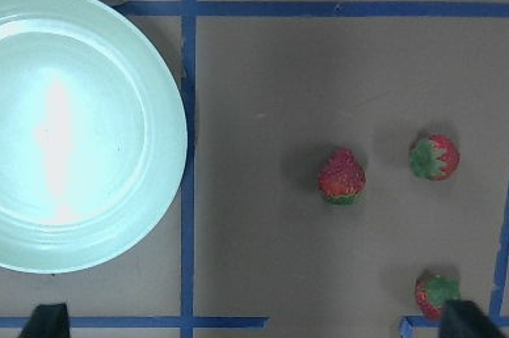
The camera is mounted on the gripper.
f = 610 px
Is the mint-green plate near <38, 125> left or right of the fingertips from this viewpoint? Left
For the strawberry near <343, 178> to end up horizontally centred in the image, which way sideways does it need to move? Left
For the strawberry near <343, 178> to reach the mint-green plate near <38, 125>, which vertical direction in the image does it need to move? Up
